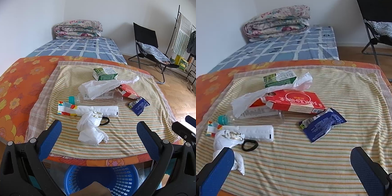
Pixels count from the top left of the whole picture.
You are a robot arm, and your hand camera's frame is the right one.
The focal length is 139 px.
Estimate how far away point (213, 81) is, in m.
0.692
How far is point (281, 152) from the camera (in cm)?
28.8
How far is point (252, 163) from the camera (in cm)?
27.7
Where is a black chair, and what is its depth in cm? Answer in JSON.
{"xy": [379, 9], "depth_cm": 101.5}
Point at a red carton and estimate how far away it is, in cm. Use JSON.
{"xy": [295, 101], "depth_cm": 31.5}
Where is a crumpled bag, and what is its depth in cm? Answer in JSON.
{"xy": [228, 140], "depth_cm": 26.7}
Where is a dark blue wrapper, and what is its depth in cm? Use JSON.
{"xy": [322, 125], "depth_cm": 30.7}
